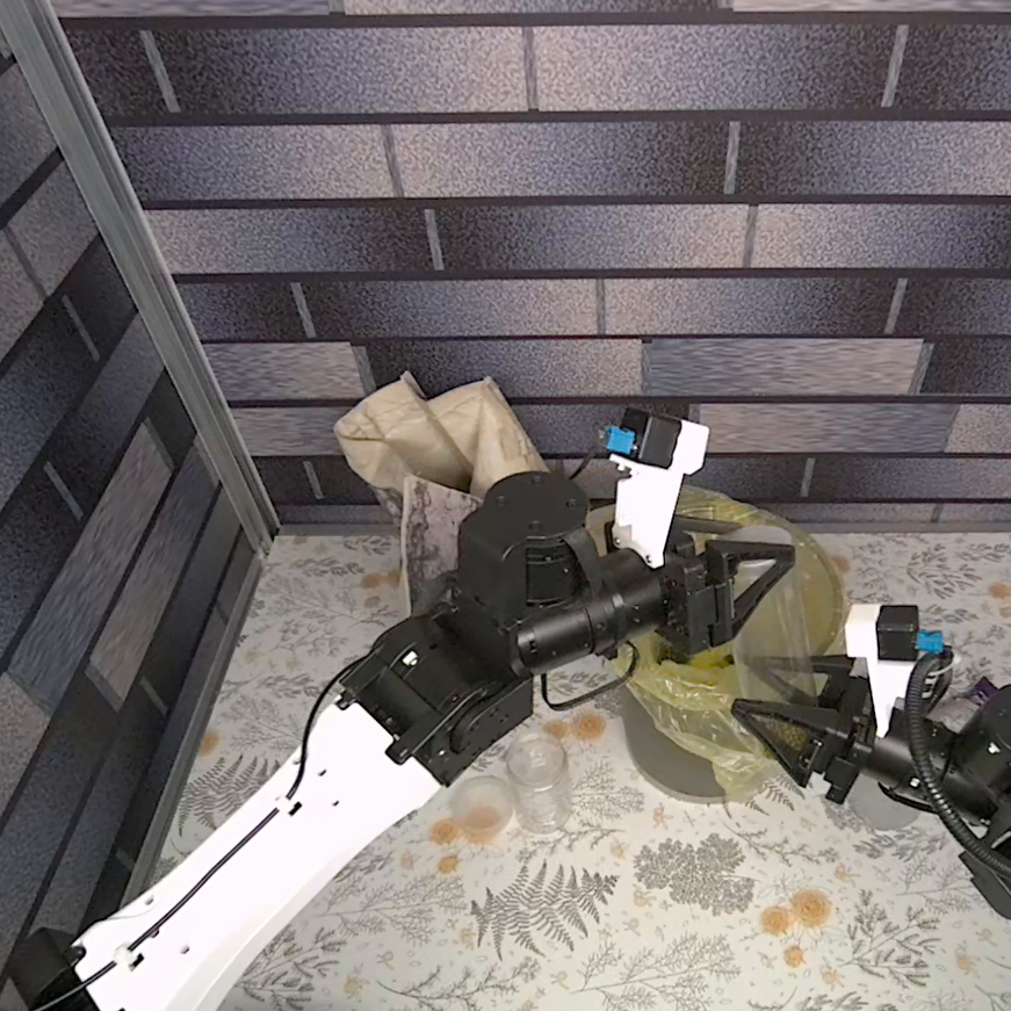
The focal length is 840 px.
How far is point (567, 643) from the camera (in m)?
0.507
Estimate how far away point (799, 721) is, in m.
0.608
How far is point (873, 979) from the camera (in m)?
0.843
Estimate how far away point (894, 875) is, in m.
0.907
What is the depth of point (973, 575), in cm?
118.9
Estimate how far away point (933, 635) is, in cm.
57.5
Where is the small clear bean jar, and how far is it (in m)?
(544, 799), 0.939 m
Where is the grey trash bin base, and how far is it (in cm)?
(686, 766), 71.9 cm
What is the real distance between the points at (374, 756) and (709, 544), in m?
0.232
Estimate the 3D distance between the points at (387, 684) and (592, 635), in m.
0.124
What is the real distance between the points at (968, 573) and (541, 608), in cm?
89.4
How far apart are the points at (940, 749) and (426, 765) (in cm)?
37.0
